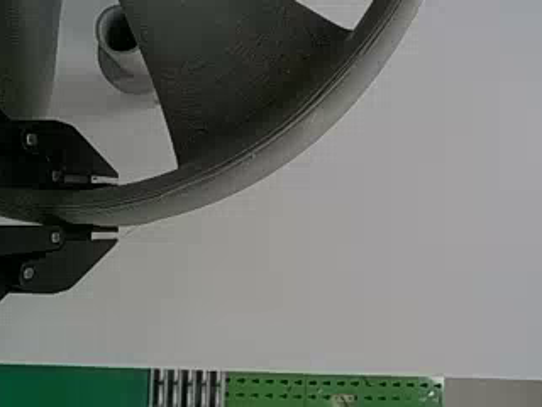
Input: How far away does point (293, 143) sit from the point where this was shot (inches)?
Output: 4.8 in
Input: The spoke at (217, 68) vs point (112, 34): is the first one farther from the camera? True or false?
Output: false
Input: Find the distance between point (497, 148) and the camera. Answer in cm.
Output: 38.5 cm
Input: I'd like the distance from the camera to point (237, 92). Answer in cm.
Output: 14.2 cm
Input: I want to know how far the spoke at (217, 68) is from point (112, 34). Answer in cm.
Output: 17.2 cm
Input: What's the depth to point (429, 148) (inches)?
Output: 15.0 in
